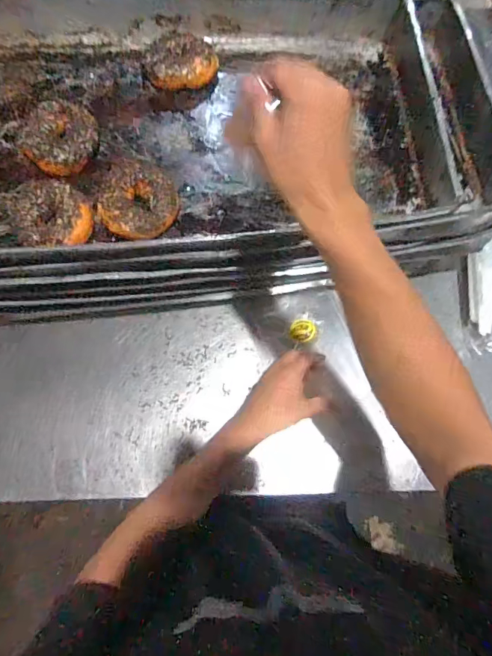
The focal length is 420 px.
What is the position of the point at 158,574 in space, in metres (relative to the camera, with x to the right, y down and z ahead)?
(-0.082, 0.231, 0.396)

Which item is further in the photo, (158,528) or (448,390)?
(158,528)

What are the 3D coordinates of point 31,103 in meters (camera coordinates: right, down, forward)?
(-0.287, -0.301, 0.567)

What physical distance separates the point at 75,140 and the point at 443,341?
489 mm

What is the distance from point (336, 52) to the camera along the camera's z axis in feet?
2.108

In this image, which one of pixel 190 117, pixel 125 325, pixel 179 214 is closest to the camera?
pixel 179 214

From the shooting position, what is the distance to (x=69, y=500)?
60.7 centimetres

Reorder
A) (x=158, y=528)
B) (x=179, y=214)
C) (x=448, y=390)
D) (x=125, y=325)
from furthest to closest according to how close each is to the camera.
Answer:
1. (x=125, y=325)
2. (x=179, y=214)
3. (x=158, y=528)
4. (x=448, y=390)

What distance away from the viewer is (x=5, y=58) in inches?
24.06

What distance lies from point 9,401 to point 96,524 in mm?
232

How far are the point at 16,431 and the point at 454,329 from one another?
0.706 m

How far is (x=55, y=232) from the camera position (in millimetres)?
496

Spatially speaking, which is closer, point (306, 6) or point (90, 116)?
point (90, 116)

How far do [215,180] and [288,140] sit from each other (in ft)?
0.934

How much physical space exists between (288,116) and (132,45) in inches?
18.32

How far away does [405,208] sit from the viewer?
1.836ft

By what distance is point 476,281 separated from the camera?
0.647m

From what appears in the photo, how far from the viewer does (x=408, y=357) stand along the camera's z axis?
323 mm

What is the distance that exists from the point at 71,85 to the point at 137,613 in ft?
2.116

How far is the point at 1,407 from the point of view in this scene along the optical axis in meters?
0.650

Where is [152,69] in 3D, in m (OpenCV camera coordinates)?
(-0.128, -0.353, 0.578)

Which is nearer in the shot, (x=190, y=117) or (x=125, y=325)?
(x=190, y=117)

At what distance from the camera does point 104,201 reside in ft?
1.667
